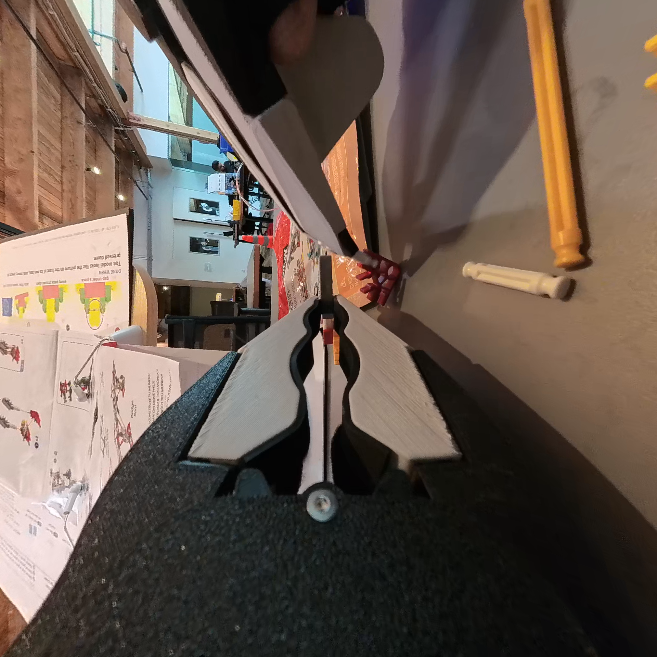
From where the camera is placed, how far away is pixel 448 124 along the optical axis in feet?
0.386

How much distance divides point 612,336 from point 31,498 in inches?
19.28

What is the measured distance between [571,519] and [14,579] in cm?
55.8

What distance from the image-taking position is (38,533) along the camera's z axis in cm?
30.2

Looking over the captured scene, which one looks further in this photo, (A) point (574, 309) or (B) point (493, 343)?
(B) point (493, 343)

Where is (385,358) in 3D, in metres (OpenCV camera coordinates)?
(0.019, 0.010, 0.092)

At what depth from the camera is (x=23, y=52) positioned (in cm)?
336.7

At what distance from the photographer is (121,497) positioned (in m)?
0.056

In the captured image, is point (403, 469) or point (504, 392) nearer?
point (403, 469)

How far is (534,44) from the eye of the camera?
79 mm

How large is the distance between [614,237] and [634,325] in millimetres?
22

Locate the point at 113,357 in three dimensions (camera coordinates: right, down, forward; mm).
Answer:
(-130, 18, 167)

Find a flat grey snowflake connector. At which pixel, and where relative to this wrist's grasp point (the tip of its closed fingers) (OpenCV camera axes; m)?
(325, 277), offset (-0.002, -0.010, -0.016)

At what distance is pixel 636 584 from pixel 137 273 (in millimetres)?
316

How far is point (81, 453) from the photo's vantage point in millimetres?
267

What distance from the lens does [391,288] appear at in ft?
0.502

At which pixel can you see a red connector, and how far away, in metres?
(380, 281), 0.149 metres

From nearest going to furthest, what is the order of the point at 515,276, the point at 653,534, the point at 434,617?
the point at 434,617, the point at 653,534, the point at 515,276

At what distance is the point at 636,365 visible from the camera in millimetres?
62
